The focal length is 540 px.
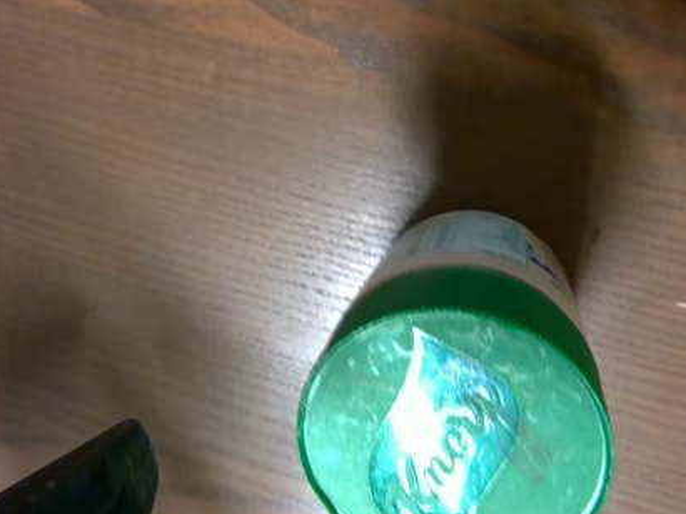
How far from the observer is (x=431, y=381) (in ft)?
0.348

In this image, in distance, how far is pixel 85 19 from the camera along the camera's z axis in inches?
7.71

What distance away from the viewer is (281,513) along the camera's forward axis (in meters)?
0.240

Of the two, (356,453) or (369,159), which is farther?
(369,159)

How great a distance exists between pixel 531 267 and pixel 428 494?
0.193ft

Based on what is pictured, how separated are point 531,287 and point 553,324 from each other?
0.043 feet

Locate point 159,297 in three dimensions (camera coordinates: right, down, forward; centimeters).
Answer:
(-7.0, 1.6, 22.2)

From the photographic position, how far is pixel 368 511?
0.117m

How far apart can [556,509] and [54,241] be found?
8.12 inches

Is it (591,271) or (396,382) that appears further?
(591,271)

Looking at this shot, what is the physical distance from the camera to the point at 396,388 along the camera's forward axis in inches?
4.27

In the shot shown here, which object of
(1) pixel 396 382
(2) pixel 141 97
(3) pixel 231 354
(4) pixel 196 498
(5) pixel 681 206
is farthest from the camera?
(4) pixel 196 498

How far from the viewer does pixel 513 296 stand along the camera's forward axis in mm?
109

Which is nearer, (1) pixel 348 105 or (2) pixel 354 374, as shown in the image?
(2) pixel 354 374

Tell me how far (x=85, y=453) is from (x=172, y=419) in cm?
16.4

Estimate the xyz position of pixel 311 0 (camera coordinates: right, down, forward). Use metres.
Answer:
(-0.009, -0.081, 0.172)

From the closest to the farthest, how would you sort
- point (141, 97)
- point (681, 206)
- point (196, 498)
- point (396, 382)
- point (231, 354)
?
1. point (396, 382)
2. point (681, 206)
3. point (141, 97)
4. point (231, 354)
5. point (196, 498)

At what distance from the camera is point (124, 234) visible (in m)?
0.218

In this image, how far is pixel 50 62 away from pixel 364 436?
176mm

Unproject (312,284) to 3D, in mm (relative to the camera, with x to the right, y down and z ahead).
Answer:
(-10, 10, 202)

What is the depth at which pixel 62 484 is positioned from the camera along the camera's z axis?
0.077 meters

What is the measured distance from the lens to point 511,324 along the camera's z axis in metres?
0.099

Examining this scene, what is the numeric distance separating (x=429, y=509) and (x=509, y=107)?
118mm
